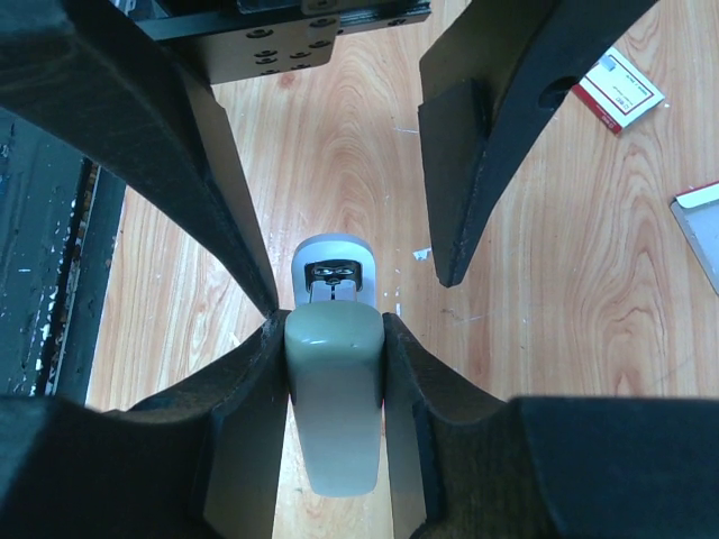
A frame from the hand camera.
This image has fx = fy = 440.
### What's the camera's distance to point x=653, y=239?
29 cm

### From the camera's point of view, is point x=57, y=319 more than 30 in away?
no

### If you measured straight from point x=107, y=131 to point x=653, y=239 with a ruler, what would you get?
33 cm

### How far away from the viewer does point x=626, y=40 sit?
32 cm

